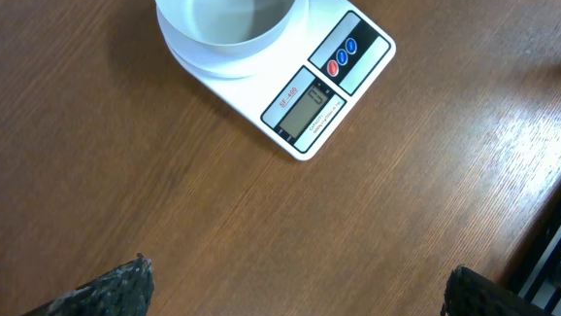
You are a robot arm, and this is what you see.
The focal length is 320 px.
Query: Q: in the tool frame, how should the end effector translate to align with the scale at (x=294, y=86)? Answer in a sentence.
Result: The horizontal and vertical correction to target the scale is 0.4 inches left and 0.4 inches up.
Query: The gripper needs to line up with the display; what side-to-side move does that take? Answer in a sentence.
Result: Laterally, the display lies away from the gripper tips by 0.4 inches right.
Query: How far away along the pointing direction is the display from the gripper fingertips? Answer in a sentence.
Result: Ignoring sideways offset, the display is ahead of the fingertips along the gripper's pointing direction by 9.1 inches.
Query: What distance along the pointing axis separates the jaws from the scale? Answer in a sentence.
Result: Depth-wise, along the approach, the scale lies in front of the fingers by 9.3 inches.
